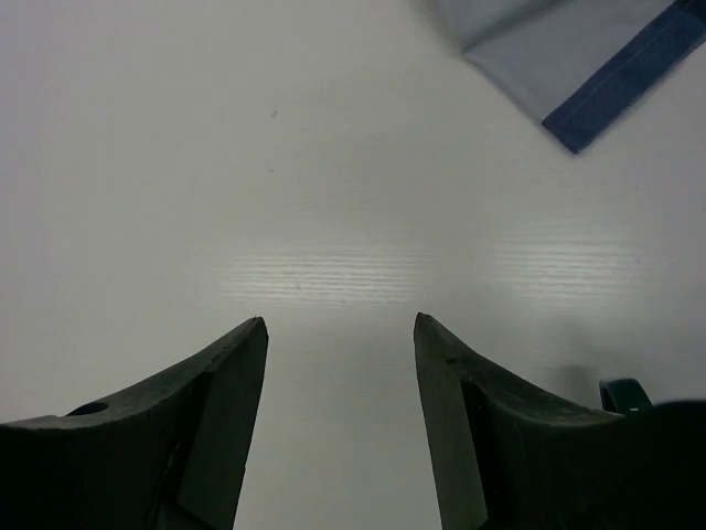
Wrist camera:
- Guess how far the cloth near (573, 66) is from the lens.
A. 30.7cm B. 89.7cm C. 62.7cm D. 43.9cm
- A
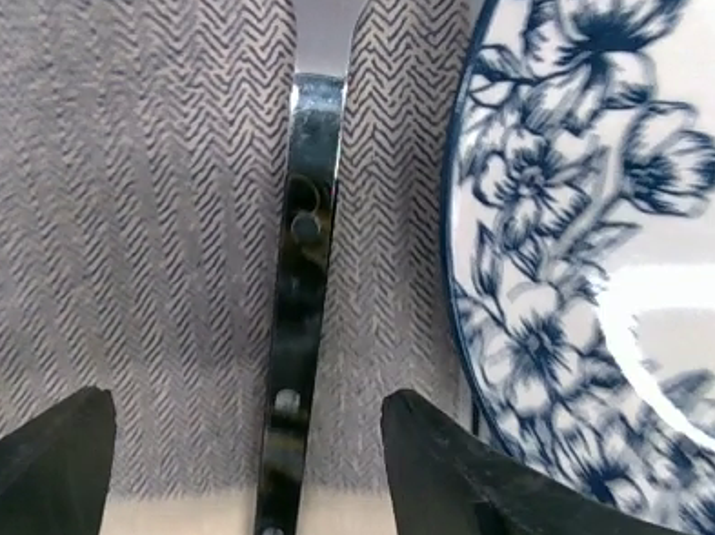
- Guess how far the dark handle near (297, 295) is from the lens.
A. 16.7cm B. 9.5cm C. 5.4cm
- A
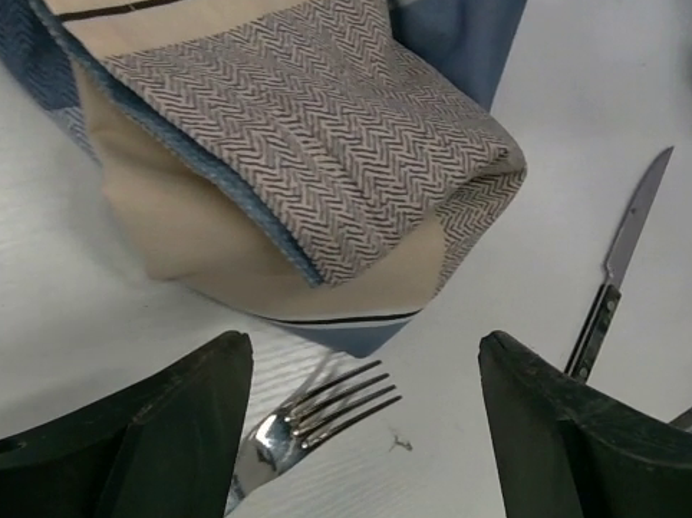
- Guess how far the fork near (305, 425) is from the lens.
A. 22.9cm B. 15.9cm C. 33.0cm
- A
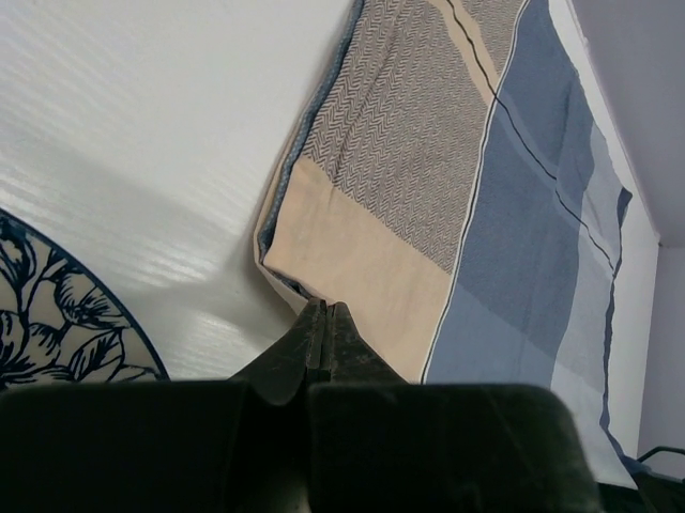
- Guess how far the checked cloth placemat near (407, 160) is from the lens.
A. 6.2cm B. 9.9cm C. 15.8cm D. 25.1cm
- D
